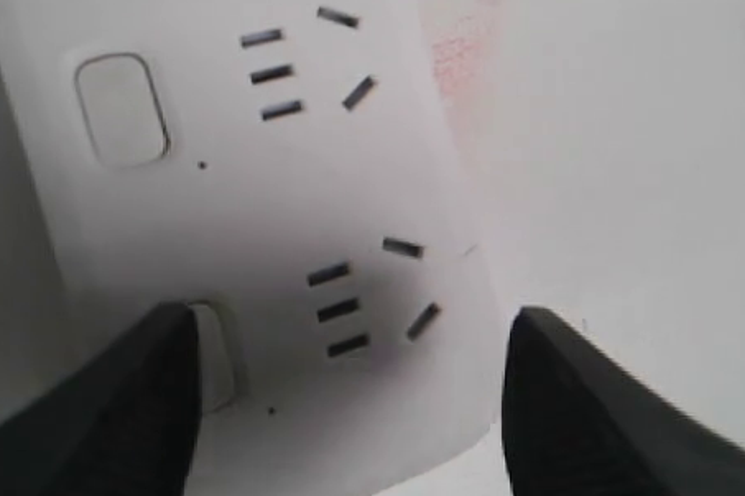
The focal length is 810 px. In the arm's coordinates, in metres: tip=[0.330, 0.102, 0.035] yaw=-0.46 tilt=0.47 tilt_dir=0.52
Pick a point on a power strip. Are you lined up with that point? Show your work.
Power strip: pixel (204, 25)
Spot straight below the gripper: (319, 380)
Offset right in the image ≈ -0.021 m
Offset up in the image ≈ 0.059 m
Image right, in the arm's axes = (cos(yaw), sin(yaw)) = (cos(-0.46), sin(-0.46)) = (0.896, -0.444)
Image up, in the arm's axes = (-sin(yaw), cos(yaw)) = (0.444, 0.896)
Move = offset right × image right + offset up × image up = -0.021 × (0.896, -0.444) + 0.059 × (0.444, 0.896) = (0.007, 0.062) m
Goal = tip + move = (0.330, 0.102) + (0.007, 0.062) = (0.337, 0.164) m
Length of the move = √(0.007² + 0.062²) = 0.062 m
Lined up (within 0.02 m)? 0.062 ≥ 0.02, so no
